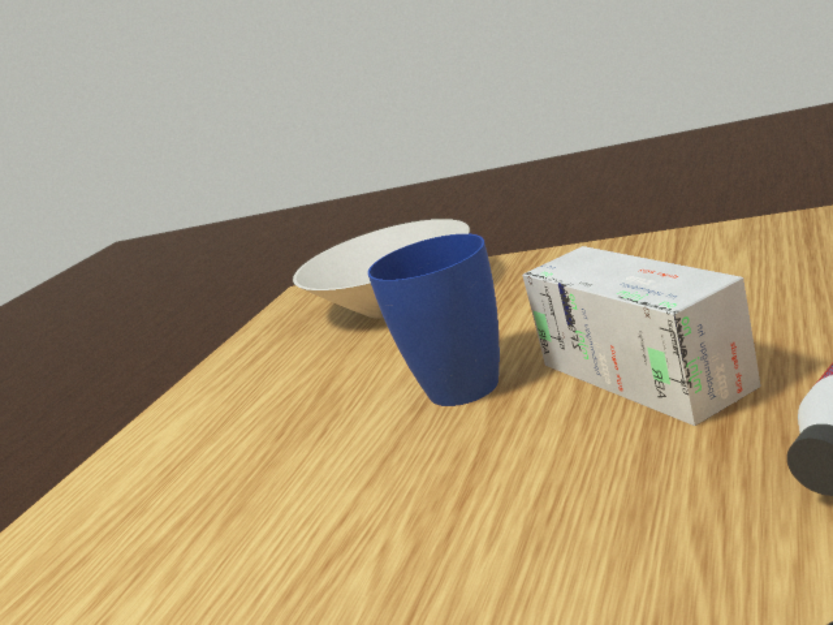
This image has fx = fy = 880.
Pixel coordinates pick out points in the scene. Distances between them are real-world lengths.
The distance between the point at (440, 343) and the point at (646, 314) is 5.5 in.
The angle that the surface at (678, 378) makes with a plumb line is 1 degree.
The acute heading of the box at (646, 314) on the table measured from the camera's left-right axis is 61 degrees.
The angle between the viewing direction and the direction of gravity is 70 degrees.
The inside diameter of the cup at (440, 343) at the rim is 3.1 in.
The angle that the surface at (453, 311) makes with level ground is 85 degrees.
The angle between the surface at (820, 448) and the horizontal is 90 degrees.
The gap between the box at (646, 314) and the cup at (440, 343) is 0.8 in.
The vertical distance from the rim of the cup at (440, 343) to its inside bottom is 3.7 in.
